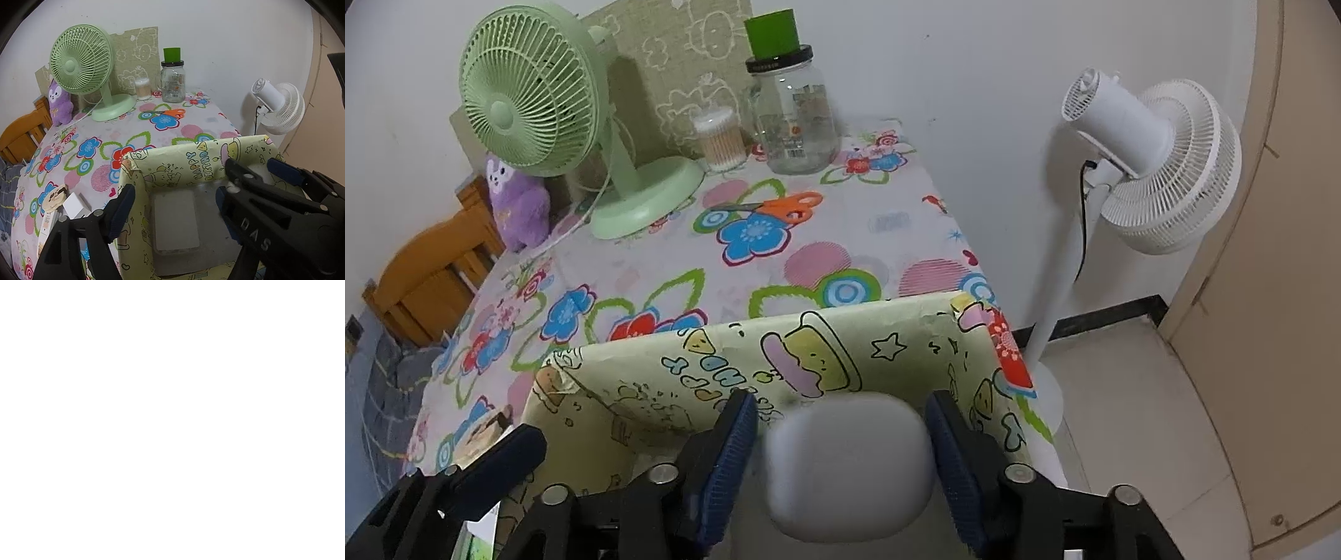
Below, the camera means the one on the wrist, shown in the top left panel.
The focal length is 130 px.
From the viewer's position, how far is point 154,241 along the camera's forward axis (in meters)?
0.12

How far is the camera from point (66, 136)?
35.2 cm

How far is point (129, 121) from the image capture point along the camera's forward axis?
37.2 centimetres

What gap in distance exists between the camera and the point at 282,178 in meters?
0.11

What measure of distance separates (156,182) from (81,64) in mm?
317

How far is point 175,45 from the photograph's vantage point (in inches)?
16.84

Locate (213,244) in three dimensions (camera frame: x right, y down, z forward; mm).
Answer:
(55, 139, 133)

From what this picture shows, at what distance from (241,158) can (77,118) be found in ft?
1.82

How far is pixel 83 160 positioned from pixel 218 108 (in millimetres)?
411

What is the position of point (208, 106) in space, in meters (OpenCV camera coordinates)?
(0.116, -0.111, 0.415)

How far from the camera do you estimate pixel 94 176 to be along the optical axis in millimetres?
234

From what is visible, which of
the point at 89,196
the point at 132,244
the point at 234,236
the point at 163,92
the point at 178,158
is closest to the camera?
the point at 234,236

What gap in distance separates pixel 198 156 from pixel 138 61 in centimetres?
46.8

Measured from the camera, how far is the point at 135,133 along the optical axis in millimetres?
328

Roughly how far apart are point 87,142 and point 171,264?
0.35 metres

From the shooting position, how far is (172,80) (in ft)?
1.26

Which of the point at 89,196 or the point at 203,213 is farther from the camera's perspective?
the point at 89,196

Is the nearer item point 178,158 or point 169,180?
point 178,158

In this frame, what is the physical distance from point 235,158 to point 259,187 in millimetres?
108

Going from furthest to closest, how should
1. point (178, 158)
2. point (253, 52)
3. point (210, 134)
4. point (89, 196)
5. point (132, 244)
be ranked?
point (253, 52)
point (210, 134)
point (89, 196)
point (178, 158)
point (132, 244)

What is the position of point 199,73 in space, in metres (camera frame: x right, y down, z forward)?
(0.117, -0.292, 0.521)

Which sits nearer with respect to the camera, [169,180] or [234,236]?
[234,236]

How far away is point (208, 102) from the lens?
1.430ft
